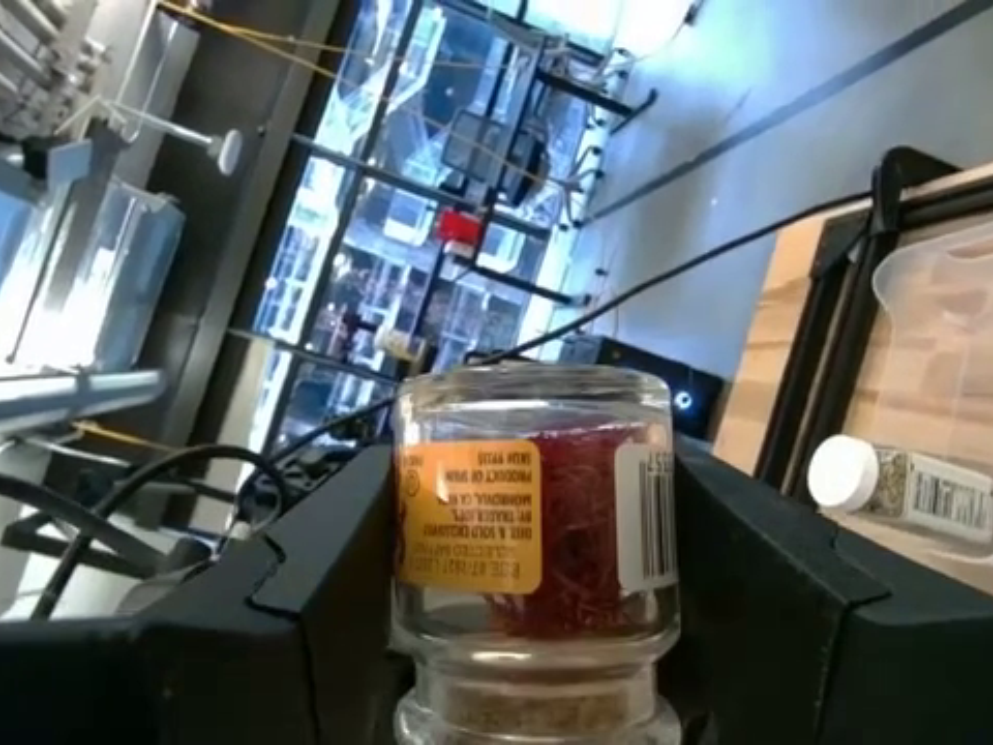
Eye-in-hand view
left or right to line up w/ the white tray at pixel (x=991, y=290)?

right

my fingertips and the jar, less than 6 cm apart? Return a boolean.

True

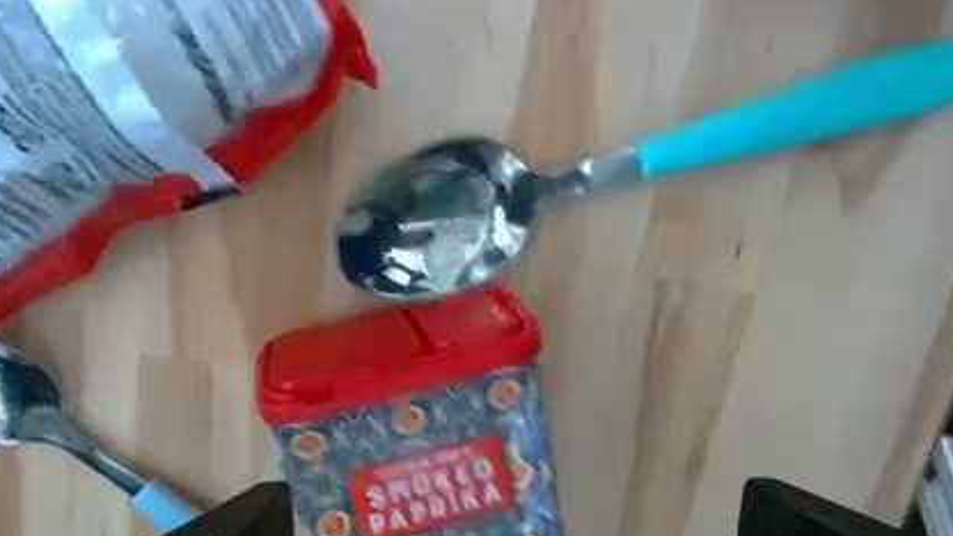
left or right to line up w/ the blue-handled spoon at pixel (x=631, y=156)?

right

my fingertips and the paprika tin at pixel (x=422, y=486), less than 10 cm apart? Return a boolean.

True

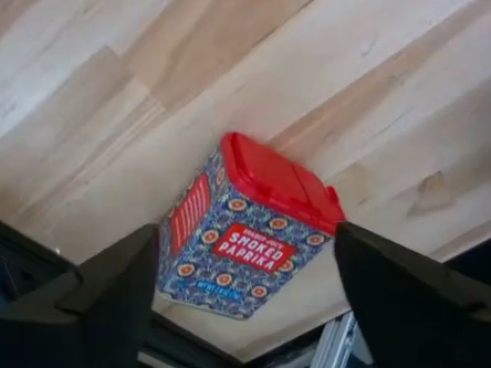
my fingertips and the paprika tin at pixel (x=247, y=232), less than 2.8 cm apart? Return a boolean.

False

